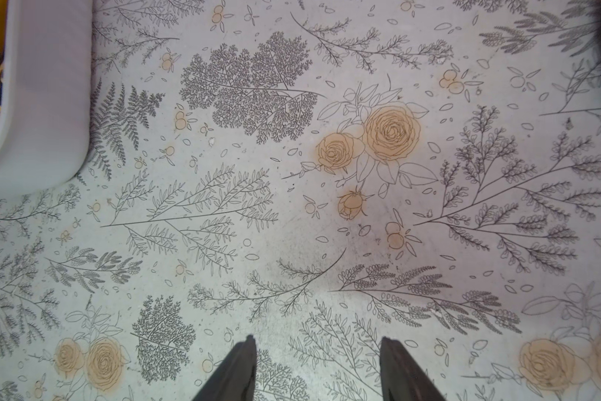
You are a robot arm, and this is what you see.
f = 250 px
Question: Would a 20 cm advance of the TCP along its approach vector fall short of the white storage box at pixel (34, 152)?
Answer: No.

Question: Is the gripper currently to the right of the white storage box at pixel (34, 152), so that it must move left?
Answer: Yes.

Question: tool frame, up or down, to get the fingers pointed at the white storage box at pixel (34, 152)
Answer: Up.

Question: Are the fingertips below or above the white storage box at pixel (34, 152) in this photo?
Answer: Below.

